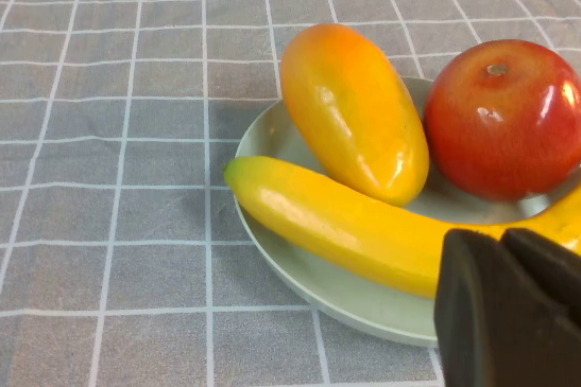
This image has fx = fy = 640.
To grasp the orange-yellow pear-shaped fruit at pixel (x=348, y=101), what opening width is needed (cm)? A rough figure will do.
Looks like 6 centimetres.
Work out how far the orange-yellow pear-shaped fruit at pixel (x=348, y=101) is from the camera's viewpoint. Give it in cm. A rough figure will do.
Maybe 33 centimetres.
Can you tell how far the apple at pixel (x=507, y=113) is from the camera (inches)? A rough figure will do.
Somewhere near 12 inches.
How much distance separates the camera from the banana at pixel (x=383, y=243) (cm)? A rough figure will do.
29 centimetres from the camera.
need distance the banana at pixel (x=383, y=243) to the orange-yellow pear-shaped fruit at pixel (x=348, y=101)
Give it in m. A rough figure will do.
They're about 0.08 metres apart.
